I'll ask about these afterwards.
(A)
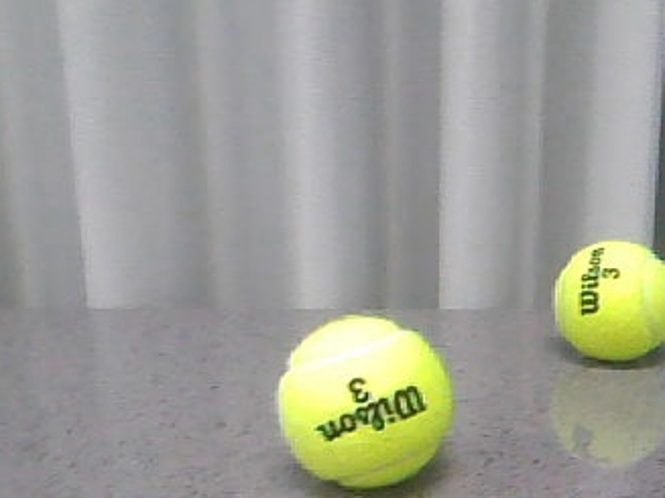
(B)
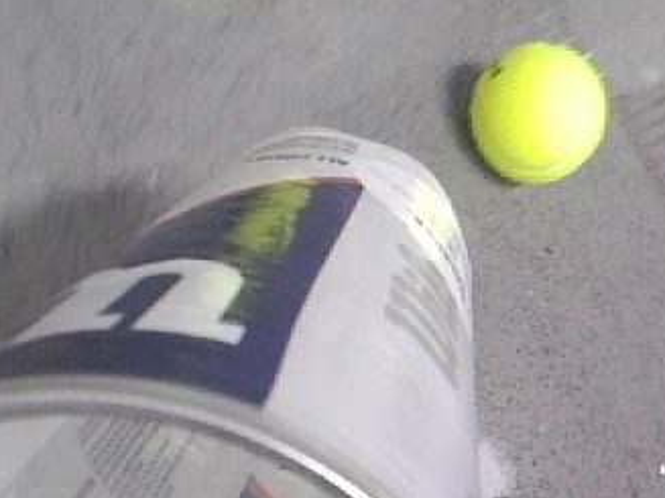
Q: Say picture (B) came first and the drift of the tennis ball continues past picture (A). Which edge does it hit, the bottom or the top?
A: The bottom
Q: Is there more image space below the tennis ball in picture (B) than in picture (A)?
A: Yes
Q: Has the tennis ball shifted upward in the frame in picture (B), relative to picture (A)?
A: Yes
